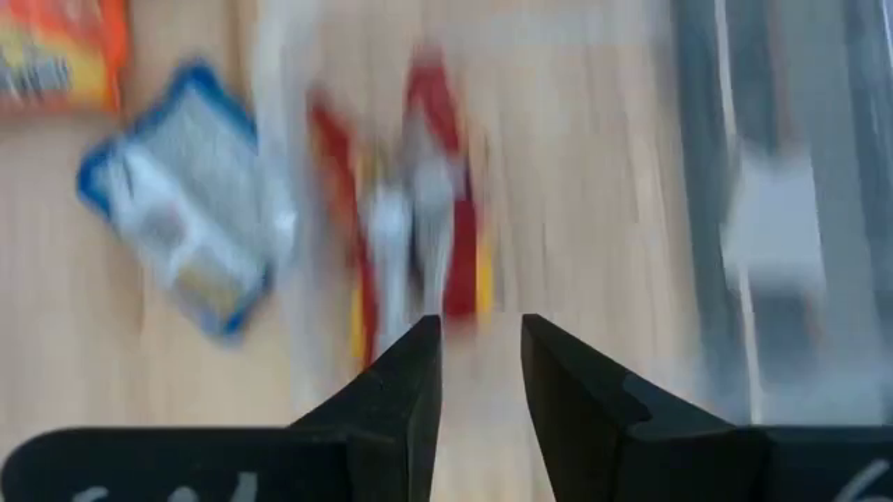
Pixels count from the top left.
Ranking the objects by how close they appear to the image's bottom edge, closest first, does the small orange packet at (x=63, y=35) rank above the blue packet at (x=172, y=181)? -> no
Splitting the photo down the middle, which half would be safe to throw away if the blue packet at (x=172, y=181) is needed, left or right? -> right
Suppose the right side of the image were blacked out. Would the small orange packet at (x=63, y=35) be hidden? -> no
